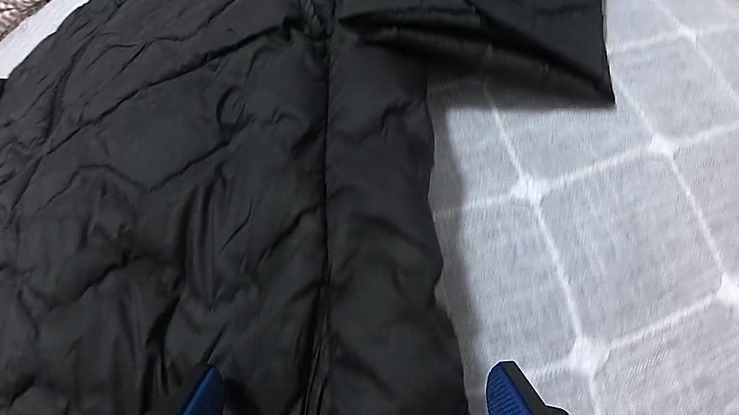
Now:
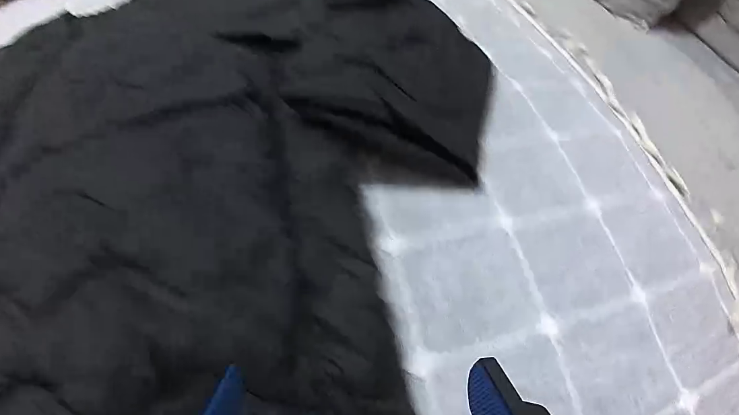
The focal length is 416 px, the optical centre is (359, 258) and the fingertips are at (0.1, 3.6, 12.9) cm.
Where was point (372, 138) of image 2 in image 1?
[464, 53]
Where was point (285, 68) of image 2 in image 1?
out of view
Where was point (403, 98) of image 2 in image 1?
out of view
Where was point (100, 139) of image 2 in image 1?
[134, 101]
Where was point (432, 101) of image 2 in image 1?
out of view
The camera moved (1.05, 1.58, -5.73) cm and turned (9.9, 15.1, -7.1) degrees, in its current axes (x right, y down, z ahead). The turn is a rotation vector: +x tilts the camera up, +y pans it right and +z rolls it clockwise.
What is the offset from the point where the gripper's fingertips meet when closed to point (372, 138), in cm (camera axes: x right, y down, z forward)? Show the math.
In image 1: (464, 53)
Lens distortion: too large to triangulate
Estimated depth ≈ 25.6 cm
Right of the camera ≈ 0.8 cm
Down from the camera ≈ -7.7 cm
From the fingertips = (right, down, depth) − fingertips = (0.8, -7.7, 25.6) − (0.1, 3.6, 12.9) = (0.7, -11.3, 12.7) cm
Between the fingers? no
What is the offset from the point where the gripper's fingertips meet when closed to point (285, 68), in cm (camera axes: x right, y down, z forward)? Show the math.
In image 1: out of view, so can't triangulate
Estimated depth ≈ 29.8 cm
Right of the camera ≈ -5.8 cm
Down from the camera ≈ -15.0 cm
From the fingertips = (right, down, depth) − fingertips = (-5.8, -15.0, 29.8) − (0.1, 3.6, 12.9) = (-5.9, -18.6, 16.9) cm
Between the fingers? no
